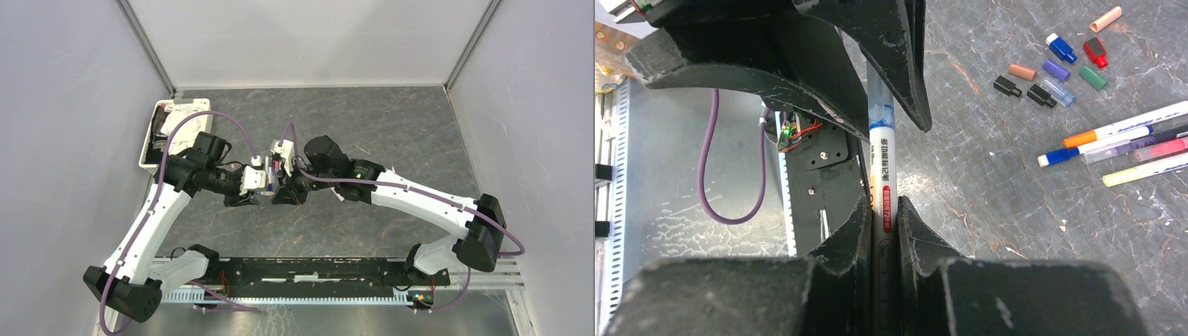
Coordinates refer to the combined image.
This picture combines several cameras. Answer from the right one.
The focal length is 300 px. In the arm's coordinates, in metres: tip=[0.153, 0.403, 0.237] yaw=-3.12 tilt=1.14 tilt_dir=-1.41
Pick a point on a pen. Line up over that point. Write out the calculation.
Pen: pixel (882, 161)
Where the gripper would land: (945, 225)
Error right in the picture ≈ 0.006 m, ignoring height (the point only appears left of the landing spot because of the viewpoint)
Error up in the picture ≈ 0.014 m
Picture right, in the arm's axes = (cos(yaw), sin(yaw)) = (cos(-3.12), sin(-3.12)) = (-1.000, -0.022)
Picture up, in the arm's axes = (-sin(yaw), cos(yaw)) = (0.022, -1.000)
Move = error right × picture right + error up × picture up = 0.006 × (-1.000, -0.022) + 0.014 × (0.022, -1.000) = (-0.006, -0.014) m
Target = tip + move = (0.153, 0.403) + (-0.006, -0.014) = (0.147, 0.389) m
Length of the move = √((-0.006)² + (-0.014)²) = 0.015 m
Already lined up (within 0.02 m)? 0.015 < 0.02, so yes
